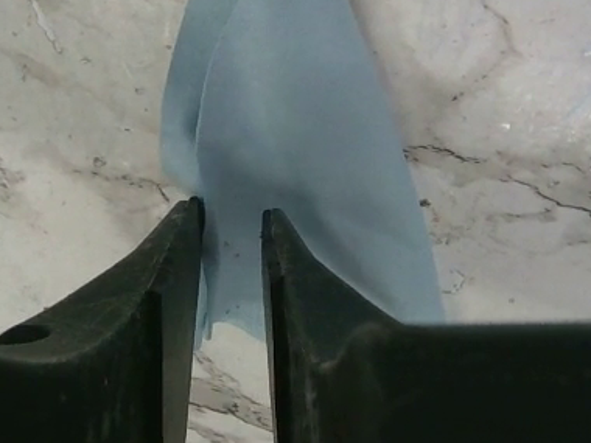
Q: How far forward is the blue-grey cloth @ (277, 122), measured from the fingertips along where the gripper points?
A: About 22 millimeters along the axis.
Q: To center the gripper on the blue-grey cloth @ (277, 122), go left or right?
A: The answer is right.
